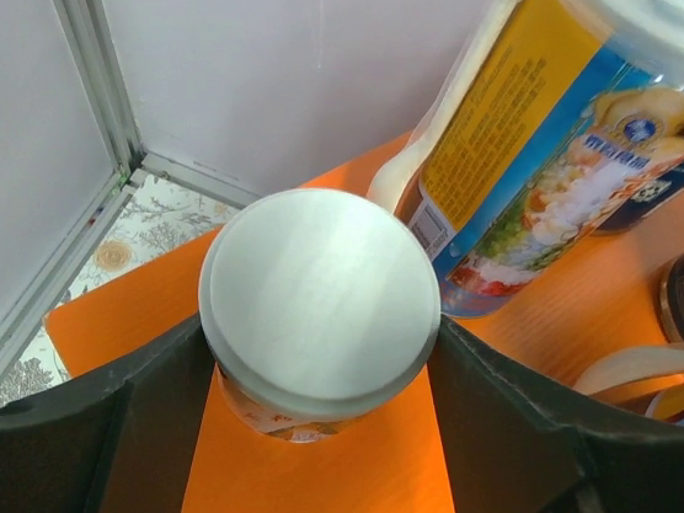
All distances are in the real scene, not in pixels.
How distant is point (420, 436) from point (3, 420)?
0.15 metres

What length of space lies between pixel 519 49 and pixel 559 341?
144mm

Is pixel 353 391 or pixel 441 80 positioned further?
pixel 441 80

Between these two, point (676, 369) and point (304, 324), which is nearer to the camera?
point (304, 324)

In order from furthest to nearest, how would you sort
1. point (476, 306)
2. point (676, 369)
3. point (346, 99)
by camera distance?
1. point (346, 99)
2. point (476, 306)
3. point (676, 369)

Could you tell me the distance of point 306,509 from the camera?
16.8 centimetres

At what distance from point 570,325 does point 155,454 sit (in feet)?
0.63

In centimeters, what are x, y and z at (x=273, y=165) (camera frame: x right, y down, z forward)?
(-8.2, -10.9, 57.4)

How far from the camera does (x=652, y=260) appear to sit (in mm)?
251

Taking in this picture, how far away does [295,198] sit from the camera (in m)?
0.14

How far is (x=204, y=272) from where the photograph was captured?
125mm

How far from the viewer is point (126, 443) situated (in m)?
0.09

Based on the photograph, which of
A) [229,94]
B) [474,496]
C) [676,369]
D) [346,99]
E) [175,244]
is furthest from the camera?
[175,244]

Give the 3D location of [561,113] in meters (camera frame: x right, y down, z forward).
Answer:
(0.053, -0.034, 0.116)

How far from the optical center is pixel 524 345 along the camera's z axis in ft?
0.70

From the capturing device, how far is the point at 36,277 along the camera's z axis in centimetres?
53.3

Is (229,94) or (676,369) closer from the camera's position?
(676,369)

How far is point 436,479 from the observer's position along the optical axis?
0.595ft

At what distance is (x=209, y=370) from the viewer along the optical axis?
14.1cm

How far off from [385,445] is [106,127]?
20.98 inches

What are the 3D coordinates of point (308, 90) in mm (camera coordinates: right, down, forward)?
(-33, -158, 457)

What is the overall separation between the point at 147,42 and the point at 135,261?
23.9 cm

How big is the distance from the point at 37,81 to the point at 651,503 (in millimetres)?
533
